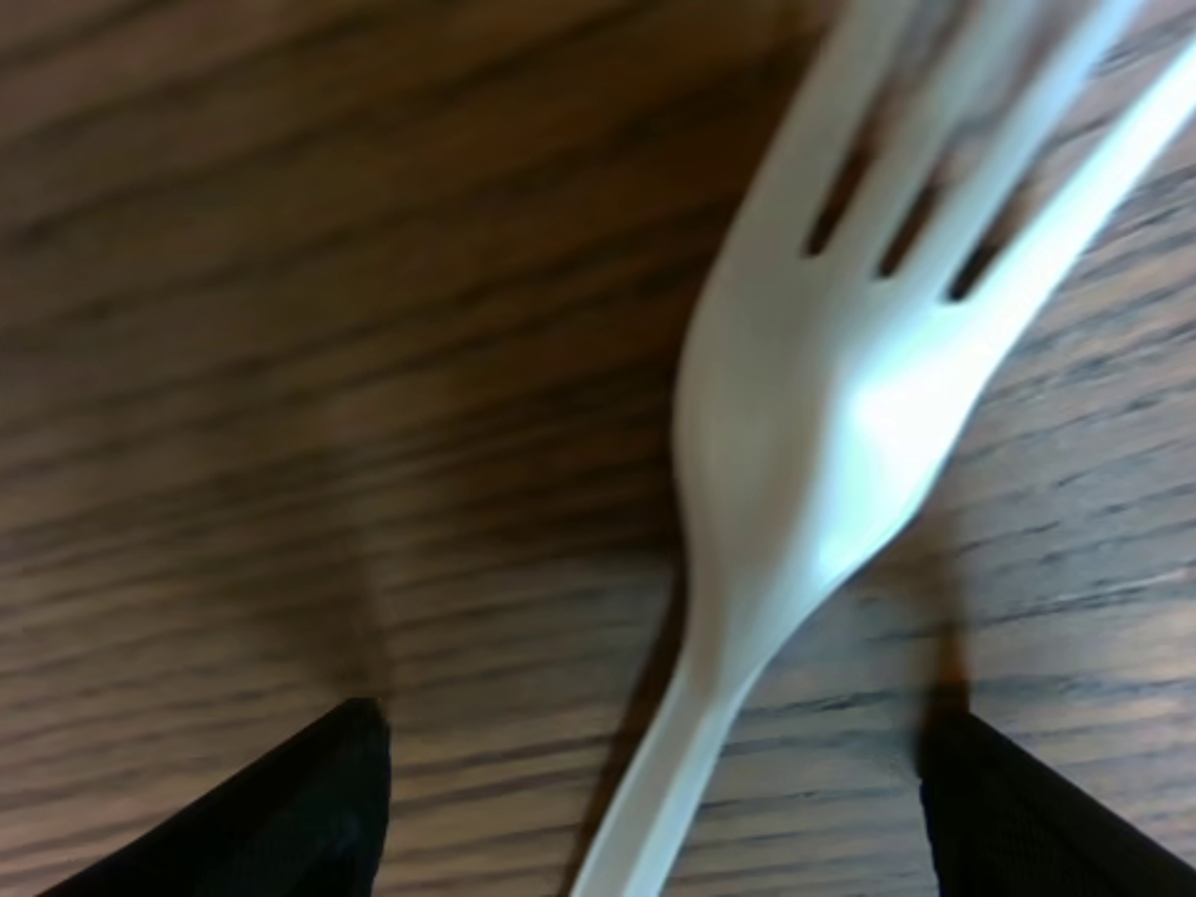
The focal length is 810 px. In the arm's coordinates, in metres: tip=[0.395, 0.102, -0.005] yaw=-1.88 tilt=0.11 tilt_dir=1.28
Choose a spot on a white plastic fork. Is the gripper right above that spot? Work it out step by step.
White plastic fork: pixel (840, 362)
Going straight down, the gripper lands at: (654, 736)
Gap right in the image: about 0.017 m
Gap up in the image: about 0.048 m
Image right, in the arm's axes = (cos(yaw), sin(yaw)) = (cos(-1.88), sin(-1.88)) = (-0.304, -0.953)
Image up, in the arm's axes = (-sin(yaw), cos(yaw)) = (0.953, -0.304)
Move = gap right * image right + gap up * image up = 0.017 * (-0.304, -0.953) + 0.048 * (0.953, -0.304) = (0.041, -0.031) m
Goal = tip + move = (0.395, 0.102) + (0.041, -0.031) = (0.436, 0.071) m
Distance to move = sqrt(0.041^2 + (-0.031)^2) = 0.051 m
Lined up (within 0.02 m)? 0.051 >= 0.02, so no
